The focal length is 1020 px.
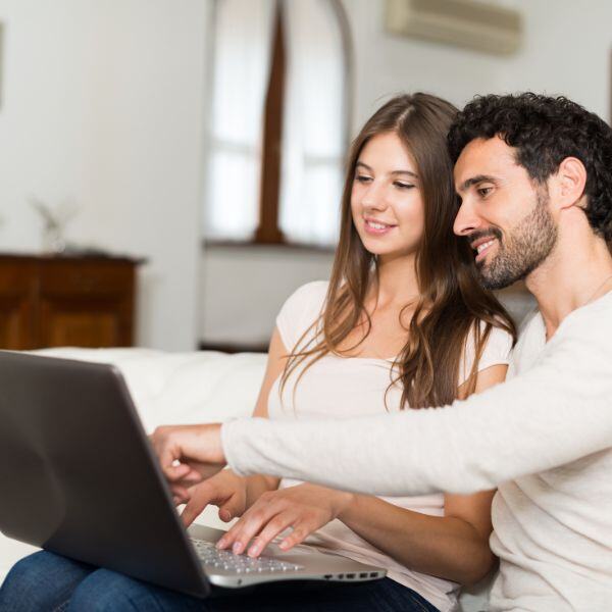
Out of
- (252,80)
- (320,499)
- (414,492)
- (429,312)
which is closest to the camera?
(414,492)

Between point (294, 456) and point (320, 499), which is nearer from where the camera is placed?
point (294, 456)

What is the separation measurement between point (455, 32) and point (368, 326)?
5451 mm

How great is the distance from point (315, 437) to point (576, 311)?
379 mm

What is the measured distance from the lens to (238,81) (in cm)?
634

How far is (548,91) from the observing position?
6891 millimetres

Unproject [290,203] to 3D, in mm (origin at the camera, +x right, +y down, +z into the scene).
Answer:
(-102, -663, 6625)

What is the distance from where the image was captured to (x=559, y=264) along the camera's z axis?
138 cm

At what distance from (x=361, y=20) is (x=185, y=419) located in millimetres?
5113

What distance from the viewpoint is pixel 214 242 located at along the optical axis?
632cm

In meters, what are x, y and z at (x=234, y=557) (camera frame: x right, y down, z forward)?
(-0.09, 0.30, 1.24)

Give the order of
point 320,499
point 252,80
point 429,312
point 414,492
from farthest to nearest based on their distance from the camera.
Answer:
point 252,80
point 429,312
point 320,499
point 414,492

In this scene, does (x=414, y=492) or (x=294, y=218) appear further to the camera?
(x=294, y=218)

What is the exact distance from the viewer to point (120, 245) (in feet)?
18.5

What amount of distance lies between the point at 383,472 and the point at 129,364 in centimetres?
123

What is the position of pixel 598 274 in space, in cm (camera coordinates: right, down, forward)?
(39, -4, 137)

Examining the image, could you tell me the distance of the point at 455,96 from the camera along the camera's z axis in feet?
23.3

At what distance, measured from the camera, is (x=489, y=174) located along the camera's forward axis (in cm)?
144

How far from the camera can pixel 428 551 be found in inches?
56.2

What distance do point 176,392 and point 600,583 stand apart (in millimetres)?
1052

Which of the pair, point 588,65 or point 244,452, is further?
point 588,65

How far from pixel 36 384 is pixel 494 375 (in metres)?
0.74

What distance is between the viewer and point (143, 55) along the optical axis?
5.63m
